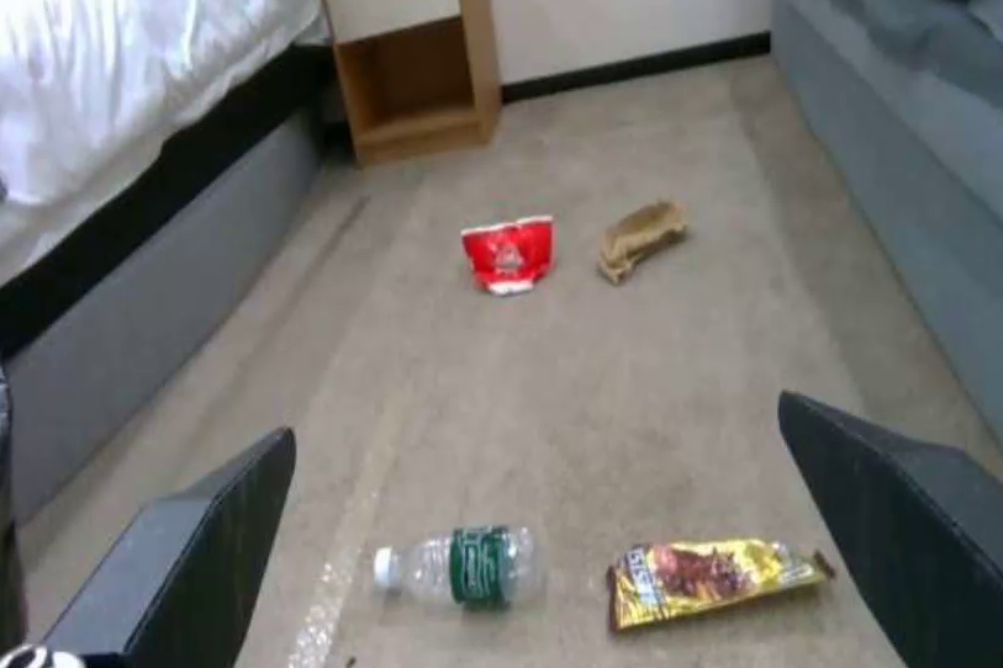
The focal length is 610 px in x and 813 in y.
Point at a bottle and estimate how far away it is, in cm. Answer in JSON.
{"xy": [489, 565], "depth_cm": 60.6}
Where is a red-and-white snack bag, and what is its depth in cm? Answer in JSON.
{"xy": [510, 253], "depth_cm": 110.0}
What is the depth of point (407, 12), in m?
1.620
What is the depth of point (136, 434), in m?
1.027
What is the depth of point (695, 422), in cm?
76.5
